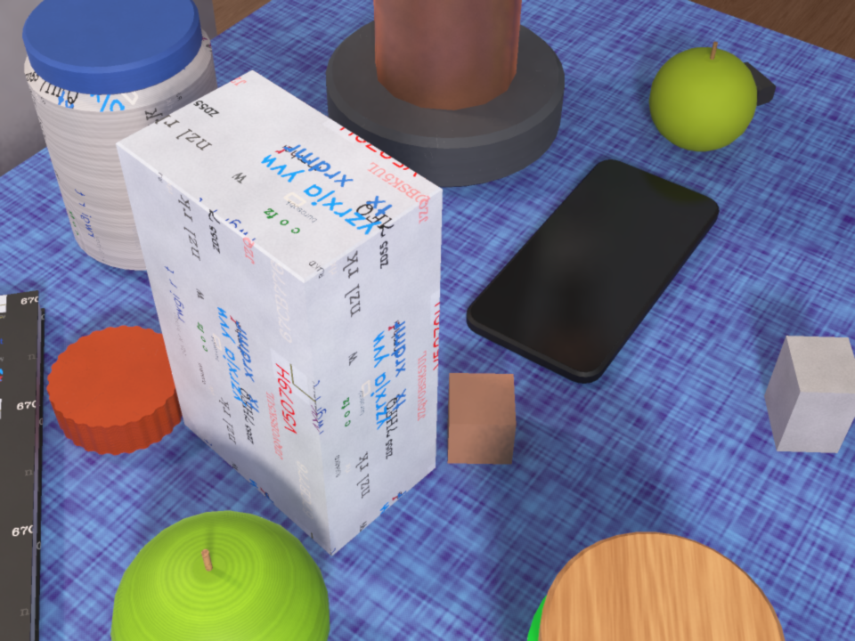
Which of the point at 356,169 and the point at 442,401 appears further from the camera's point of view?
the point at 442,401

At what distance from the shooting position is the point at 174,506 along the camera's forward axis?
1.590ft

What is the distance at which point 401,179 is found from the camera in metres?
0.382

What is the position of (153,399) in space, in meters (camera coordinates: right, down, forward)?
(-0.123, 0.035, 0.499)

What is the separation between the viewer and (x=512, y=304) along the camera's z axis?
55.8 cm

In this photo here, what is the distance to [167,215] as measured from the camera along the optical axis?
39.6 centimetres

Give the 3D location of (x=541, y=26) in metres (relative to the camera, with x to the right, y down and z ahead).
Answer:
(0.077, -0.197, 0.745)

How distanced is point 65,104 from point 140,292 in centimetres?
10.9

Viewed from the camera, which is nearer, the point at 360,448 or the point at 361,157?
the point at 361,157

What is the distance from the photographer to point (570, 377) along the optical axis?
53.2 centimetres

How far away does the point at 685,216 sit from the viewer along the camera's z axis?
0.604 m

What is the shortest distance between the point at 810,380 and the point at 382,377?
193 mm

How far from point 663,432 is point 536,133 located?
7.81 inches

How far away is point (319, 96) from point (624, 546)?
1.391ft

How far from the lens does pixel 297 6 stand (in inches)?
29.87

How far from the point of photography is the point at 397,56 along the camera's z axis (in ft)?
2.000
